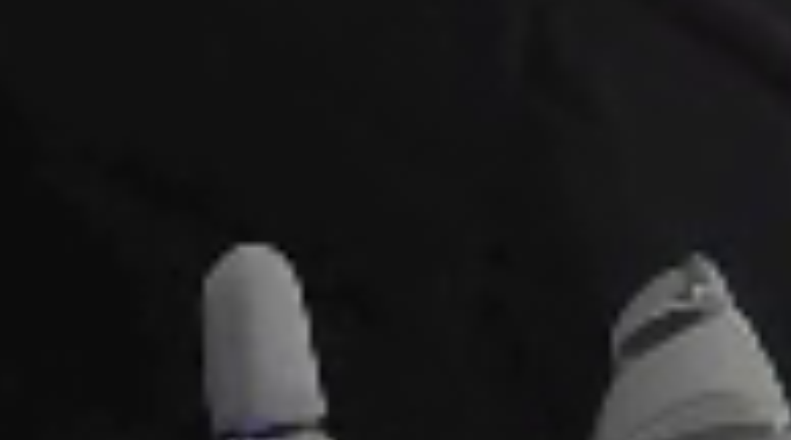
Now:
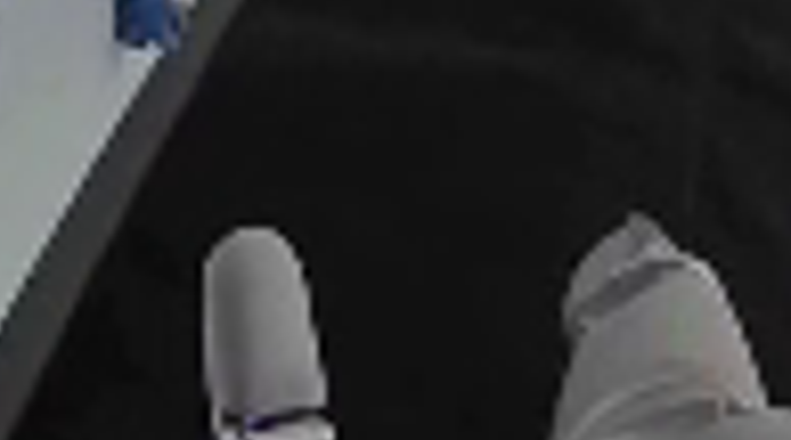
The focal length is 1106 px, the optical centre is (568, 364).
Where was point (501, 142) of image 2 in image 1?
out of view
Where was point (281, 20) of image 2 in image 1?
out of view
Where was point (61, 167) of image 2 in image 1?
out of view
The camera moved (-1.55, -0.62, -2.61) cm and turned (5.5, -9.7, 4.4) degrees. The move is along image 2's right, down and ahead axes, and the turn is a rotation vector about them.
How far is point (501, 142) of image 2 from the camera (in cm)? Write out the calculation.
Same point in image 1: out of view, so can't triangulate
Estimated depth ~ 96.7 cm
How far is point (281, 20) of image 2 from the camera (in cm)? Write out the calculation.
Same point in image 1: out of view, so can't triangulate
Estimated depth ~ 95.4 cm
